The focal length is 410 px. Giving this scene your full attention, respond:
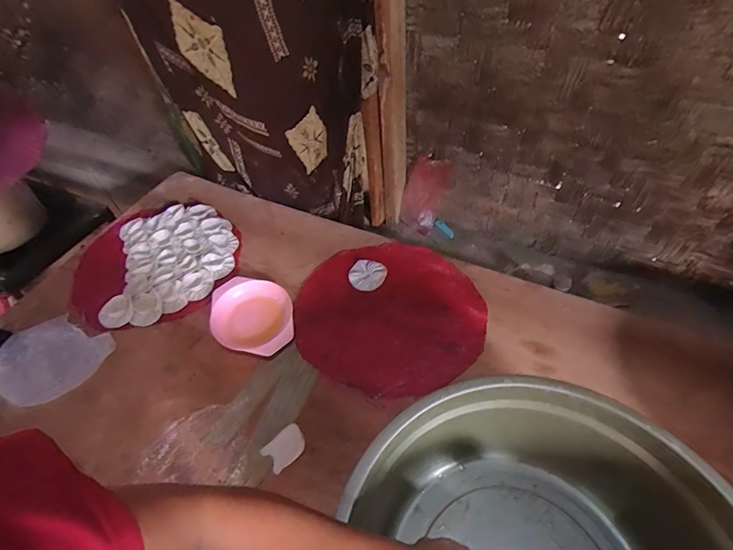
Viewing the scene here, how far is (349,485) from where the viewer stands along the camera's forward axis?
42.9 centimetres

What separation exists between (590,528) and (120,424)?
70.5 cm

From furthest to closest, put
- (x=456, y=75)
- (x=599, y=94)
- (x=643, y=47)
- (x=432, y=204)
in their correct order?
(x=432, y=204)
(x=456, y=75)
(x=599, y=94)
(x=643, y=47)

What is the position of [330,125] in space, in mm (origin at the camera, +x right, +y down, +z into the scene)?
(-68, -285, 770)

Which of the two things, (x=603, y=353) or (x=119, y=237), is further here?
(x=119, y=237)

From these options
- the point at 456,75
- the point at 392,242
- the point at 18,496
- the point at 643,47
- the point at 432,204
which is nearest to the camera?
the point at 18,496

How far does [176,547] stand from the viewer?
0.26 m

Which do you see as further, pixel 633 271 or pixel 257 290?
pixel 633 271

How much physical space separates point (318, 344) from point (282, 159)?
0.45m

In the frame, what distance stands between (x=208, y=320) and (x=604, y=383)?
27.74 inches

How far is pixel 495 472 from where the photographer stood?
583 mm

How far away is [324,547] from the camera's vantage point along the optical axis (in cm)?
32.4

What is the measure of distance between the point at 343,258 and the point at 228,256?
249mm

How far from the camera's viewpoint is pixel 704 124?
0.62m

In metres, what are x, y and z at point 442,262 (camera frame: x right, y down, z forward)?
(0.156, -0.025, 0.832)

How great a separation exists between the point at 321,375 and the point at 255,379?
11.2 centimetres

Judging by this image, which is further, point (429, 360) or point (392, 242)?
point (392, 242)

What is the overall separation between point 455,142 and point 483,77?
0.15 m

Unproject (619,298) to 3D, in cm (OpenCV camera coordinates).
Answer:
(54.6, 5.1, 87.5)

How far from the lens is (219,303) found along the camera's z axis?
0.77 metres

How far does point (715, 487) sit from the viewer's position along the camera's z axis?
40.5 cm

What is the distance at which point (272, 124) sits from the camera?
33.44 inches

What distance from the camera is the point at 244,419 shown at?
25.53 inches
